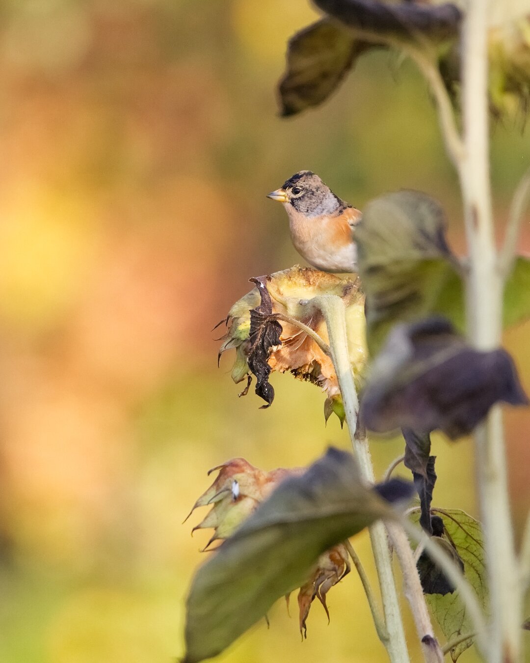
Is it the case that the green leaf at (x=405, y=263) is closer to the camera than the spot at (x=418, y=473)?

yes

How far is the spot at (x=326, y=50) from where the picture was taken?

70.8 cm

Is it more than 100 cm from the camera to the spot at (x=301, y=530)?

no

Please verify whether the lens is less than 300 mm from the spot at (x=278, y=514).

no

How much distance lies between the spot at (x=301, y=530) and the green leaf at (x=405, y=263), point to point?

14.4 cm

